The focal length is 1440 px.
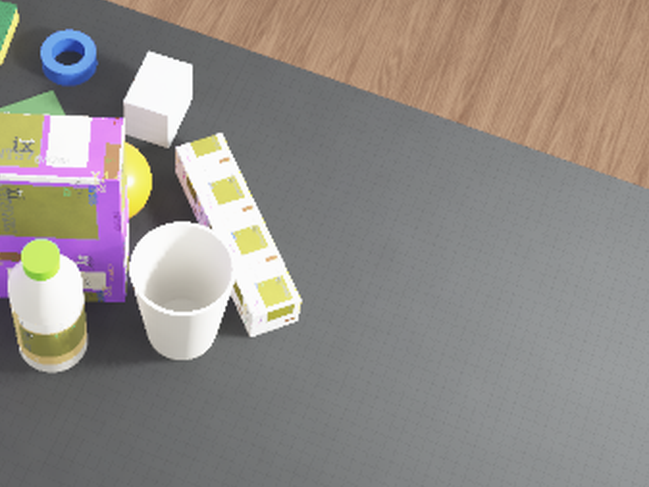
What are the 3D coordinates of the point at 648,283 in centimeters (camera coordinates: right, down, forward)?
(29.2, 3.6, 132.1)

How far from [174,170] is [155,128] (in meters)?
0.044

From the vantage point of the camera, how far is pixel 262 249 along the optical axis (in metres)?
1.253

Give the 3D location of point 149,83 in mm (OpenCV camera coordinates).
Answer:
(-161, -147, 1312)

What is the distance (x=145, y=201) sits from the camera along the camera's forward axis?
127.6cm

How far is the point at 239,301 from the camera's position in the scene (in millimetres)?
1248

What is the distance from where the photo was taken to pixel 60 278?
112.1 cm

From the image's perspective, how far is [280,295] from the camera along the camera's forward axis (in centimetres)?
123.3

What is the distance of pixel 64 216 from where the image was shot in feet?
3.707

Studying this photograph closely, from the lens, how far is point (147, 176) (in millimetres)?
1268

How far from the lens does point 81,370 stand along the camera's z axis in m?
1.224

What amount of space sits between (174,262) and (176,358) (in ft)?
0.280

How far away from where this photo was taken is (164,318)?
45.19 inches

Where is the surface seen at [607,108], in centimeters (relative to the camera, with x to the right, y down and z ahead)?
(47.1, -22.5, 242.4)
